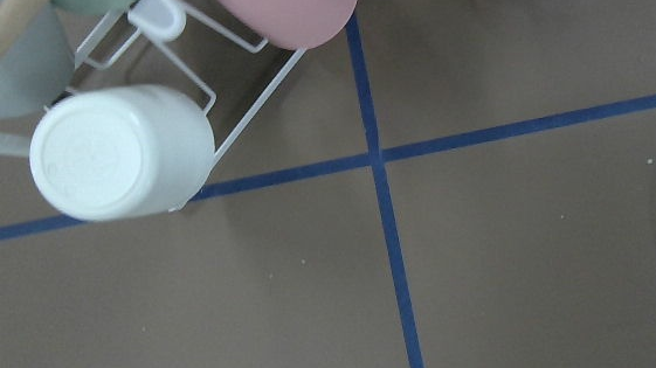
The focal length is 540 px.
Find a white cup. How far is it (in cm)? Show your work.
Pixel: (118, 152)
Edge pixels: (113, 89), (131, 216)
Apparent span = √((131 − 113)² + (216 − 89)²) = 128 px
Real span ≈ 6.3 cm
Depth = focal length × real span / apparent span = 540 × 6.3 / 128 = 26.6 cm
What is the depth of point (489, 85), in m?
0.417
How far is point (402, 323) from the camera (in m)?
0.402
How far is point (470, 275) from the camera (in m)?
0.404
